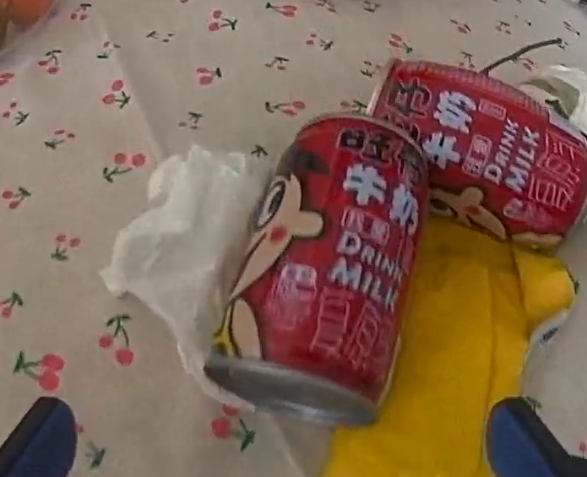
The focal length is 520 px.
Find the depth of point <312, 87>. It's 23.7cm away.
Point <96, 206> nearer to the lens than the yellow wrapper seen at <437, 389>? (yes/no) No
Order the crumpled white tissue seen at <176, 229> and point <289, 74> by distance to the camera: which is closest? I'd say the crumpled white tissue seen at <176, 229>.
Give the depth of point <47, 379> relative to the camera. 15.3cm, roughly.
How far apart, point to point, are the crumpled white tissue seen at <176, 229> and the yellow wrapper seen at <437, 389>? My estimate is 9.4cm.
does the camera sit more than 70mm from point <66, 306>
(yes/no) Yes
